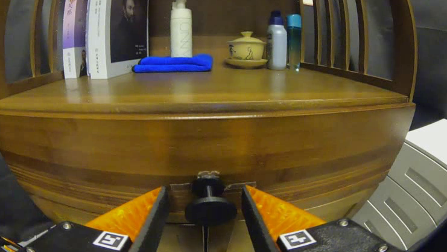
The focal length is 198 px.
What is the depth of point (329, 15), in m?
0.322
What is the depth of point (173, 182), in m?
0.147
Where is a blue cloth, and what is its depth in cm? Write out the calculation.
Pixel: (173, 63)
Edges: (137, 64), (212, 62)
Size in the image = √((212 − 137)² + (64 − 62)²) = 75 px
Physical size ≈ 15.1 cm
Depth = focal length × physical size ÷ size in the image = 198 × 15.1 ÷ 75 = 39.9 cm
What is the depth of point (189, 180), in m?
0.146
